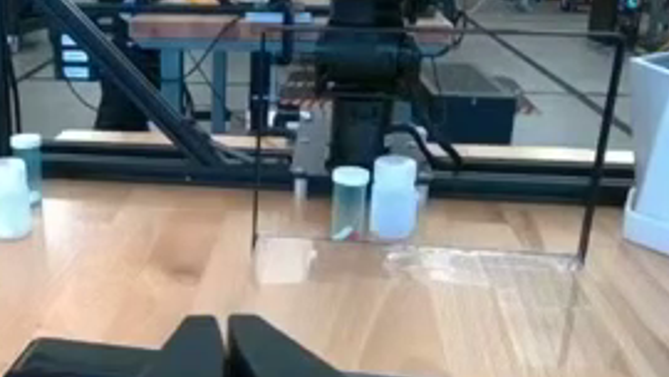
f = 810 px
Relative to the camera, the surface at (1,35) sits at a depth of 740 mm.
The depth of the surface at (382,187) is 658 mm.
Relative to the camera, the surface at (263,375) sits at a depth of 86 mm.
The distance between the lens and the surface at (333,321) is 523 mm.
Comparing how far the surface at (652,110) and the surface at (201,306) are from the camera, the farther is the surface at (652,110).
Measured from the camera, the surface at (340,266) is 607 mm away.
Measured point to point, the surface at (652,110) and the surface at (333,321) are 306 mm apart.
